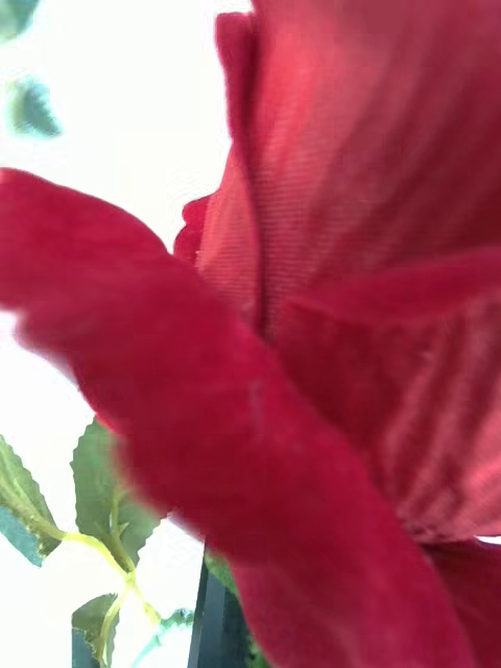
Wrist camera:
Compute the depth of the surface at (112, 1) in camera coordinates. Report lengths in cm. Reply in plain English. The depth of the surface at (112, 1) is 18.3 centimetres.
